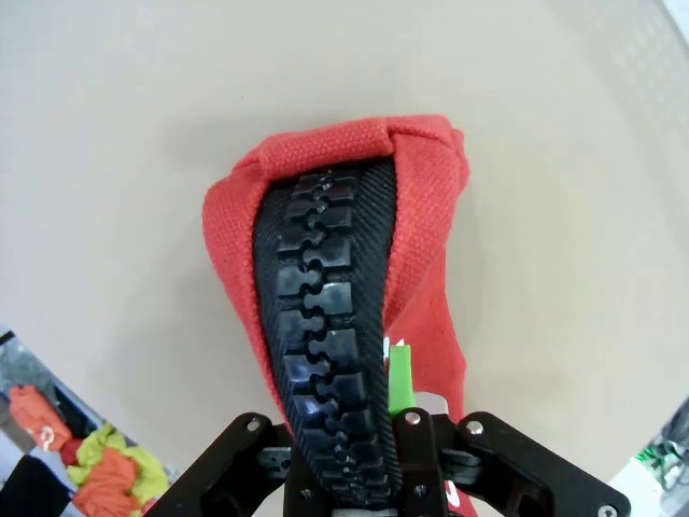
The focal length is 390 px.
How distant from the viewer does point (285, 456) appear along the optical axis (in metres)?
0.10

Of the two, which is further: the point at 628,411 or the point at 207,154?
the point at 628,411

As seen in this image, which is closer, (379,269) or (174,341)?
(379,269)

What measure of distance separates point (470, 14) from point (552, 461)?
7.18 inches

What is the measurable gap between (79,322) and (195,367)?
69 millimetres

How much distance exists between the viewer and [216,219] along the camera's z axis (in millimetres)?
80

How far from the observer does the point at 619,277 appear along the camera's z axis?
7.76 inches

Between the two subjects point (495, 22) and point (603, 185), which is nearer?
point (495, 22)

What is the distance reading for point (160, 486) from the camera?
111.9 centimetres

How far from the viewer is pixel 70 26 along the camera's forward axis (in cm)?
13.2

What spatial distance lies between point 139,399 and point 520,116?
0.25m

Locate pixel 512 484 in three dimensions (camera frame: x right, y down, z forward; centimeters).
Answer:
(4.3, 5.6, 8.2)

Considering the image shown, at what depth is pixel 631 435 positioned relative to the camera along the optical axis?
24.2 centimetres

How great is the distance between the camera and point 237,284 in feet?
0.25

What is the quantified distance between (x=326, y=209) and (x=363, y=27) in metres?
0.12

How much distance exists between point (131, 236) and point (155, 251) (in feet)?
0.05

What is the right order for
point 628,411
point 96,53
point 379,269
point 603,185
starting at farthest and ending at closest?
point 628,411
point 603,185
point 96,53
point 379,269

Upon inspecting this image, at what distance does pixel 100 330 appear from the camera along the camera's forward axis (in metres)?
0.17

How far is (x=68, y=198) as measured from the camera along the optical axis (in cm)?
15.6

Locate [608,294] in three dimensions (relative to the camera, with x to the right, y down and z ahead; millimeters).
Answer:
(160, 18, 199)

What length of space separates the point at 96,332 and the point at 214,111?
12.7 centimetres

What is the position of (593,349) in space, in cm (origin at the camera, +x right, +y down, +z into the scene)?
(15.8, 5.4, 20.9)

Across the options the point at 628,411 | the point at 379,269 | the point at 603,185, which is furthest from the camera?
the point at 628,411
